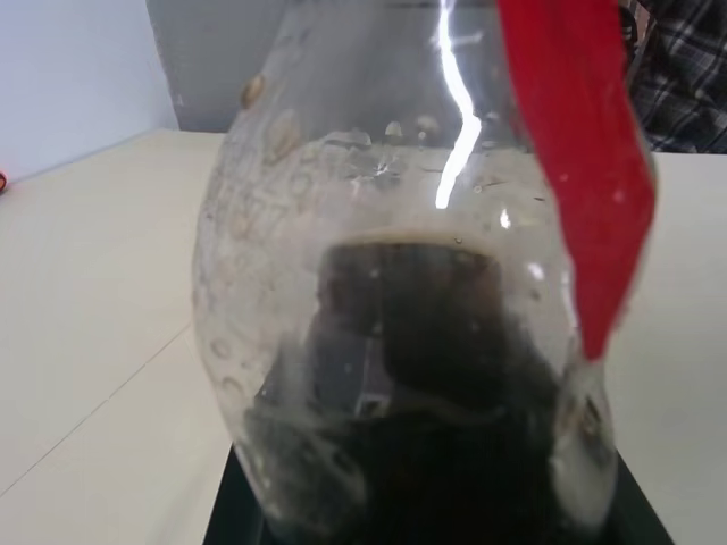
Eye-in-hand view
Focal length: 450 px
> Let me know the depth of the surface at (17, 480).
19.4cm.
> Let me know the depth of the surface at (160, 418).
21.7cm.
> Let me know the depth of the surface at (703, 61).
66.5cm.
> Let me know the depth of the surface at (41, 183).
54.8cm.
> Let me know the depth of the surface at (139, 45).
68.2cm.
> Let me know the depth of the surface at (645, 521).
6.5cm.
